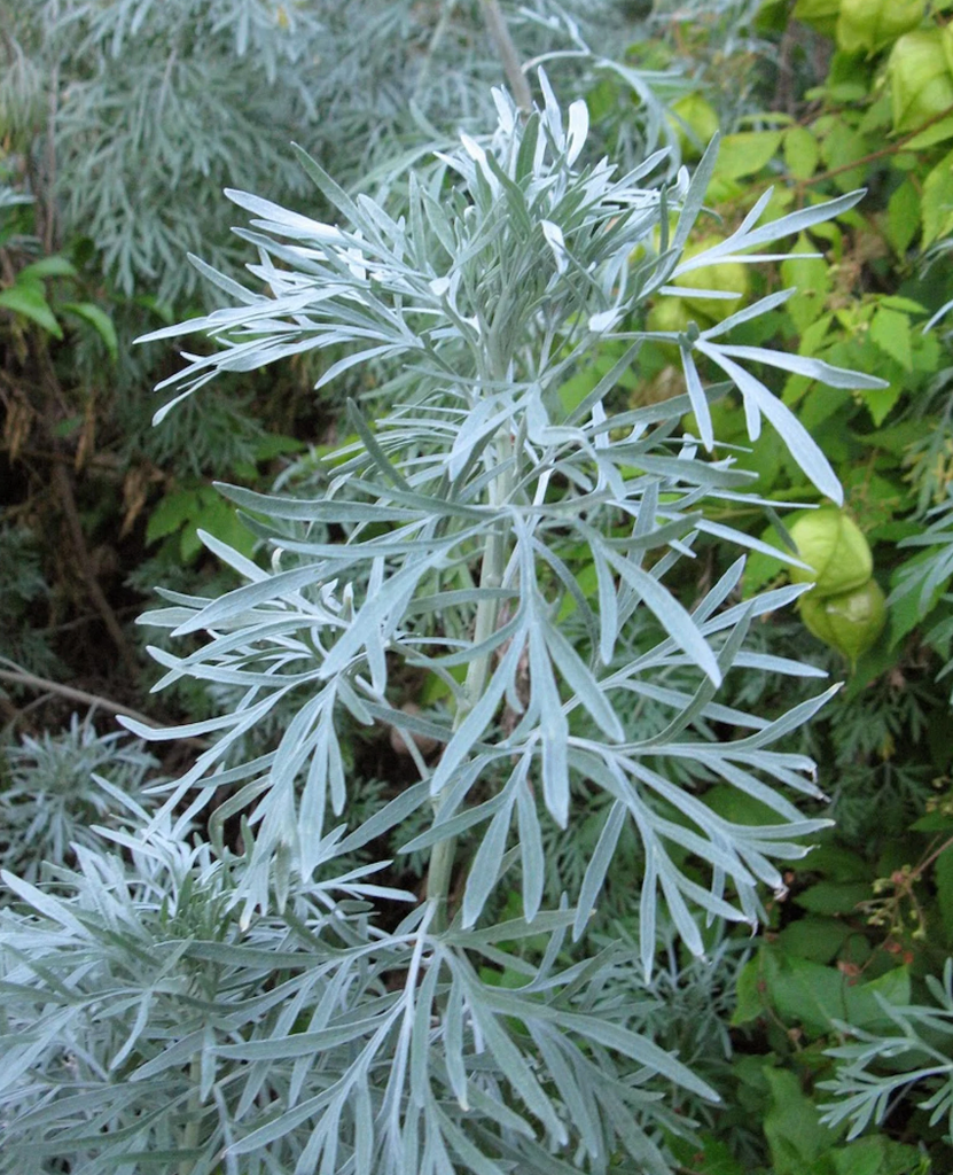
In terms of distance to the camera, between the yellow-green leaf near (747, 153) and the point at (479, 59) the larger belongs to the point at (479, 59).
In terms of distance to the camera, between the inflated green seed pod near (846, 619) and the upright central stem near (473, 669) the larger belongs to the inflated green seed pod.
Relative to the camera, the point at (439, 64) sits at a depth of 72 centimetres.
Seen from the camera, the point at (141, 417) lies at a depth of 74 centimetres.
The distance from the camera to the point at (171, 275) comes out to 69 centimetres.
